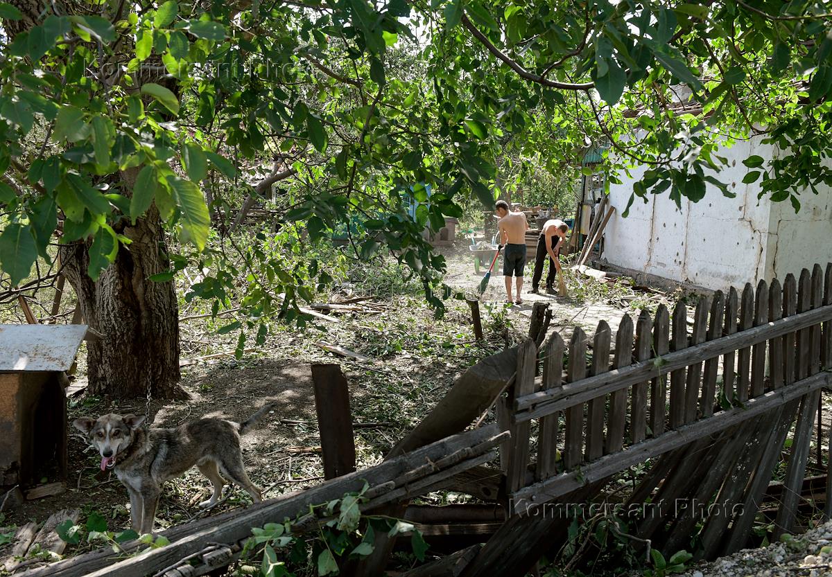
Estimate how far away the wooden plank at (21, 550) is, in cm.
399.2
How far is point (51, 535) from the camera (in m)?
4.172
